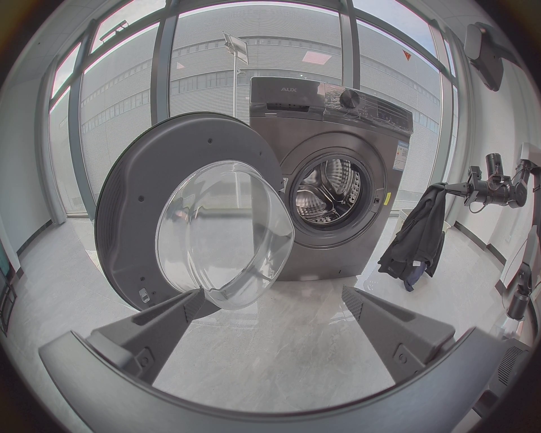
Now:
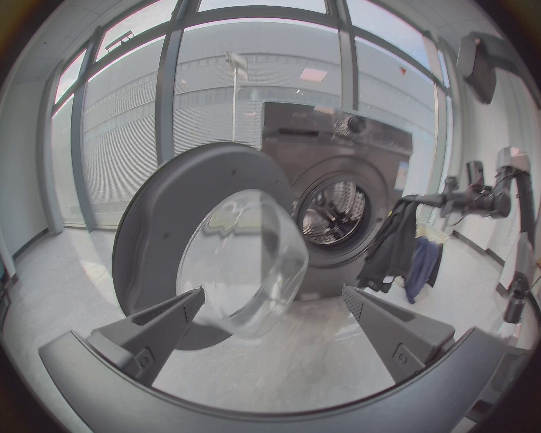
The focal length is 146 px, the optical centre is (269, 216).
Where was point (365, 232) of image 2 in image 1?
[361, 213]
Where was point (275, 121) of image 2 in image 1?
[263, 96]
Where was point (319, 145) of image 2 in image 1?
[309, 120]
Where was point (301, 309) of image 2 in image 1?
[296, 290]
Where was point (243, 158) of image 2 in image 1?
[220, 127]
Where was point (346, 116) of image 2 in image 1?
[338, 91]
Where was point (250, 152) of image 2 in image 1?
[228, 120]
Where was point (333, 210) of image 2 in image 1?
[331, 191]
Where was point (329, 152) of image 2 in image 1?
[321, 127]
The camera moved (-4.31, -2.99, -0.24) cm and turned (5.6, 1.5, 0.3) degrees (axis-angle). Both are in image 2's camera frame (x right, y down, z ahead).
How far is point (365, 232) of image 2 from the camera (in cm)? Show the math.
In image 1: (361, 213)
Lens distortion: too large to triangulate
Depth by eye ≈ 54.6 cm
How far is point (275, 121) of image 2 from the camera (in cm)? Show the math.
In image 1: (263, 96)
Lens distortion: too large to triangulate
Depth by eye ≈ 36.5 cm
